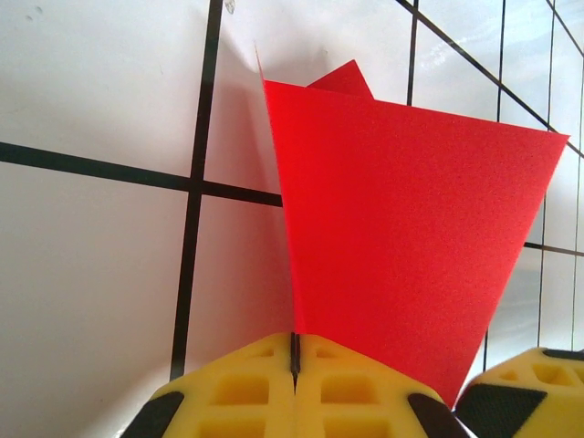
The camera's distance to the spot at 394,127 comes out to 3.6 inches.
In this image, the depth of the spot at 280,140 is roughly 3.7 inches.
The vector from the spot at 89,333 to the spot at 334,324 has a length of 2.6 inches.
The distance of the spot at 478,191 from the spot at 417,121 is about 0.9 inches.
